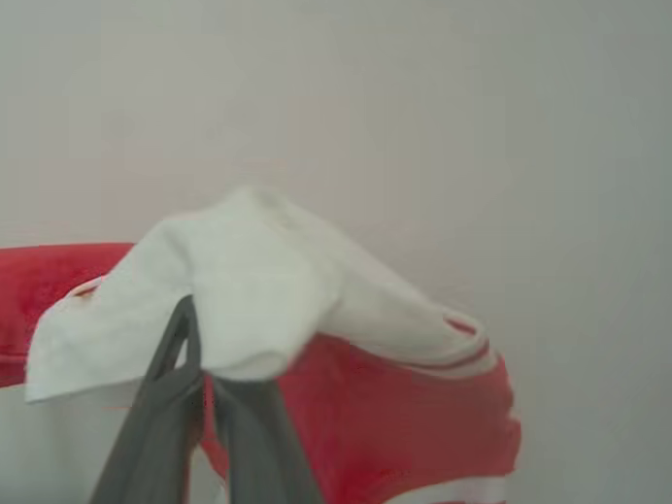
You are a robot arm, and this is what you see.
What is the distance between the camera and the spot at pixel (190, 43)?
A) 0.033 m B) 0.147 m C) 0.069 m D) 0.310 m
D)
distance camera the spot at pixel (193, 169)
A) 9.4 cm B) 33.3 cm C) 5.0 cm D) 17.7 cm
B)
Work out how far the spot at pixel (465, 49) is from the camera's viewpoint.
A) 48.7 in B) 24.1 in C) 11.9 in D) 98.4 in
C)
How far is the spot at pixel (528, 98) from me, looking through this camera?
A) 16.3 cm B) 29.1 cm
B)
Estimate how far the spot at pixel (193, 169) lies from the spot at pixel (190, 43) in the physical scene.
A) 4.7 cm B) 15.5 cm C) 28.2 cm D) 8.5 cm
D)
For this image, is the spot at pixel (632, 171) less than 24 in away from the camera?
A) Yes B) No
A)
